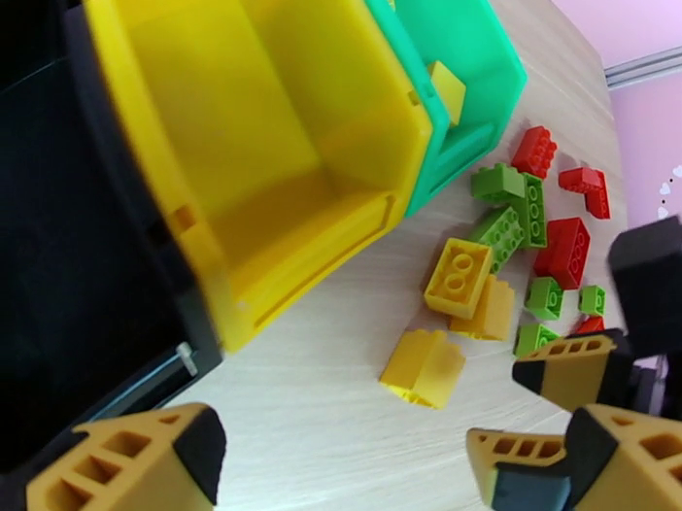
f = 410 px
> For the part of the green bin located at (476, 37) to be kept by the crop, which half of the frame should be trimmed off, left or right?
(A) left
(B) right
(A)
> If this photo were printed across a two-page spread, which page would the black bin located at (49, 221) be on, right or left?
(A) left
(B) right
(A)
